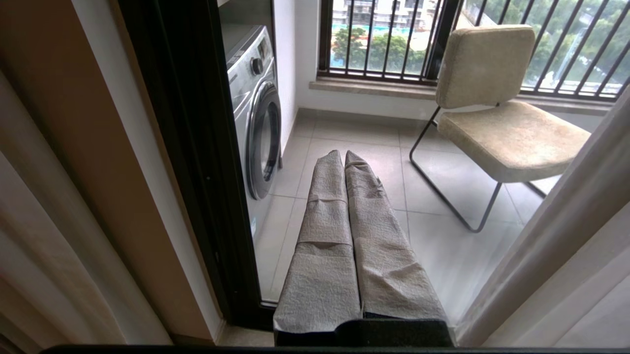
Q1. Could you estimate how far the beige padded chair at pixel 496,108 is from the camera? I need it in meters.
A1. 1.63 metres

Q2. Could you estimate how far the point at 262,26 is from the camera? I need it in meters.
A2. 1.18 metres

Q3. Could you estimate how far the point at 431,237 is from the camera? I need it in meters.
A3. 1.48 metres

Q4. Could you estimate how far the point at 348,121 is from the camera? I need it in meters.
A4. 2.13 metres

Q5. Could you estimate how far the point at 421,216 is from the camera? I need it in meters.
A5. 1.57 metres

